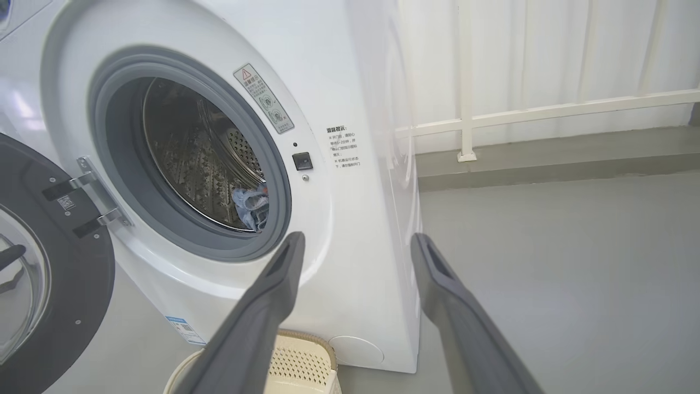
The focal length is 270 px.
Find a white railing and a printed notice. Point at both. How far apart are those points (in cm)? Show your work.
White railing: at (620, 102), depth ≈ 81.8 cm
Printed notice: at (246, 75), depth ≈ 28.4 cm
Difference across the image ≈ 102.8 cm
Depth difference = 81.8 - 28.4 = 53.4 cm
Total distance = sqrt(difference across the image^2 + depth difference^2) = sqrt(102.8^2 + 53.4^2) = 115.8 cm
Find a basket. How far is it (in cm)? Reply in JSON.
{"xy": [302, 372], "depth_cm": 51.5}
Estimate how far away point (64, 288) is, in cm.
39.9
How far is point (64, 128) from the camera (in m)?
0.39
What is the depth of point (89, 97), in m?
0.35
